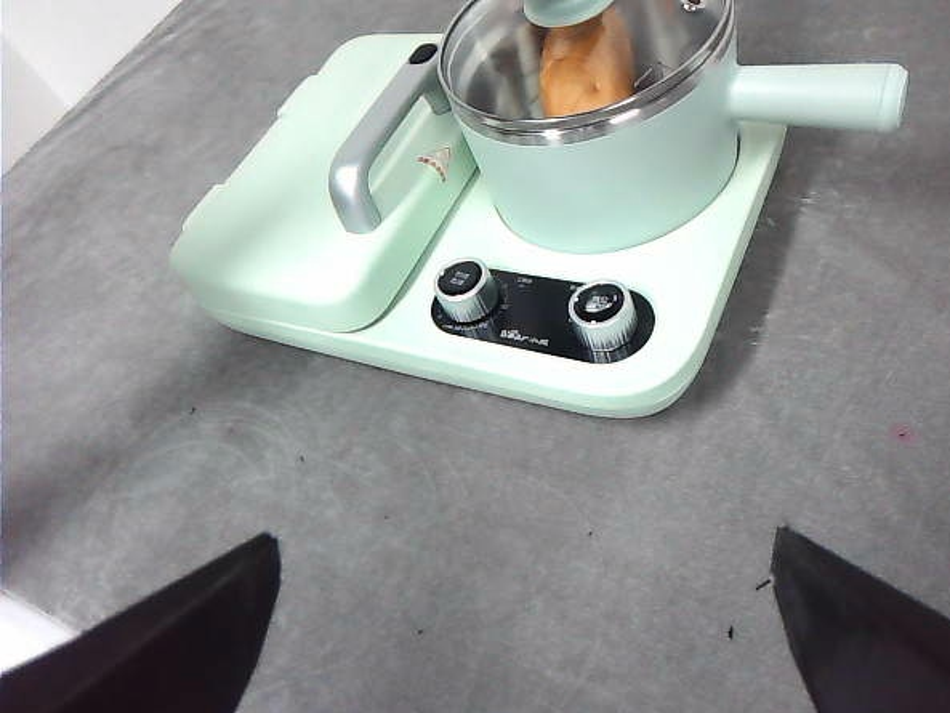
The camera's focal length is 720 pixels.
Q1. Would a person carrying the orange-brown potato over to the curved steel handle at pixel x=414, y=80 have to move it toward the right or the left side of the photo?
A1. left

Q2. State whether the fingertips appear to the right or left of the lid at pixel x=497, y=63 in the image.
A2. right

